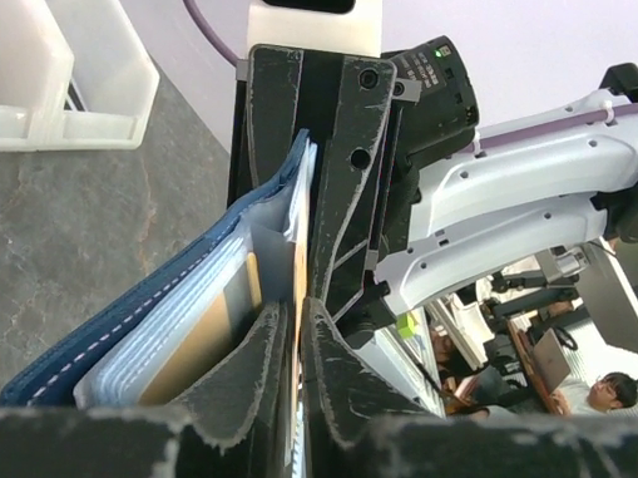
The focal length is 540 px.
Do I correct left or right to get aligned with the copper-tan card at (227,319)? left
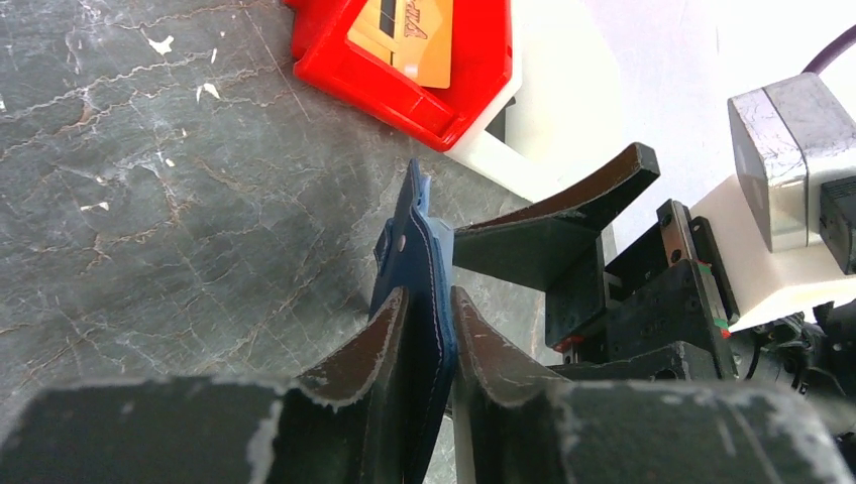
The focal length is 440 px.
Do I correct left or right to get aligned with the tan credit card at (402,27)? left
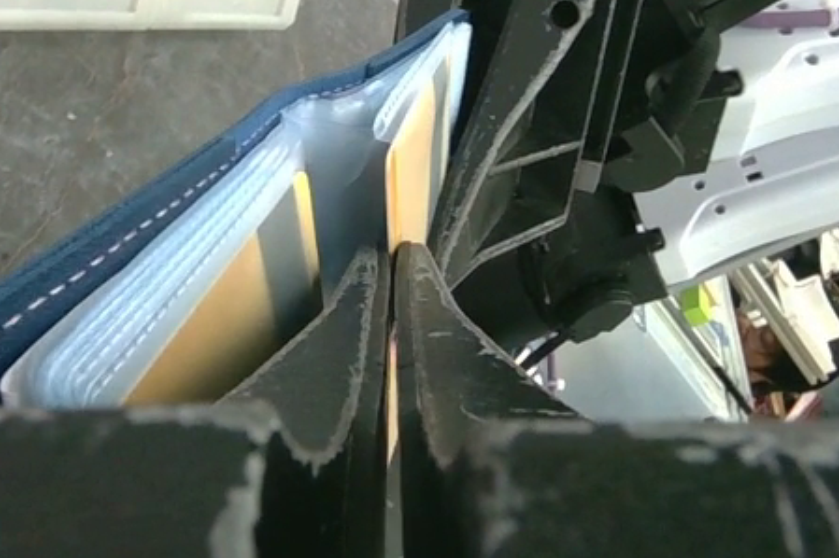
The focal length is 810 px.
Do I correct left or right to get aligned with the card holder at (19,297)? left
